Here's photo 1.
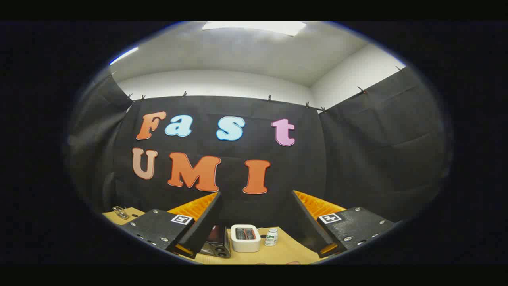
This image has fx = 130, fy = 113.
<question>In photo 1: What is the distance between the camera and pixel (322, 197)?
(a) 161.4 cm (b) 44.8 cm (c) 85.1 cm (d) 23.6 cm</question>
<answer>(c) 85.1 cm</answer>
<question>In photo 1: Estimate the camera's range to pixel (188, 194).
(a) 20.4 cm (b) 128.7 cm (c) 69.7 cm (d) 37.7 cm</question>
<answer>(c) 69.7 cm</answer>
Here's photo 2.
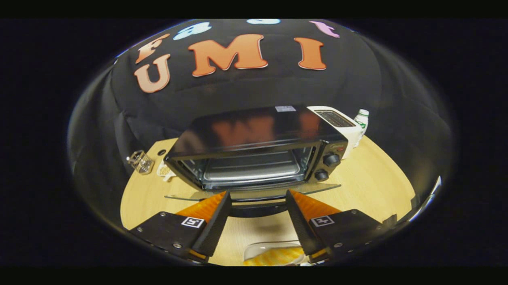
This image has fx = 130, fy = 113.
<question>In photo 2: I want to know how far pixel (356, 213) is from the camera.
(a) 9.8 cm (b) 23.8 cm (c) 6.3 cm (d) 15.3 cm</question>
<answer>(c) 6.3 cm</answer>
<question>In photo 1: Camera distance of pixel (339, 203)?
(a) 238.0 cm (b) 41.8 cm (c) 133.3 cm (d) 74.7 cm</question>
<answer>(d) 74.7 cm</answer>
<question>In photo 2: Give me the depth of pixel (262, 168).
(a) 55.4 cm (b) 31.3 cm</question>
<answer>(b) 31.3 cm</answer>
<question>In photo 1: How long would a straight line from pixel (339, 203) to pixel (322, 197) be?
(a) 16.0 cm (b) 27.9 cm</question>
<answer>(a) 16.0 cm</answer>
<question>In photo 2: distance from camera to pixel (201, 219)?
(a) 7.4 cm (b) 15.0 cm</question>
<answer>(a) 7.4 cm</answer>
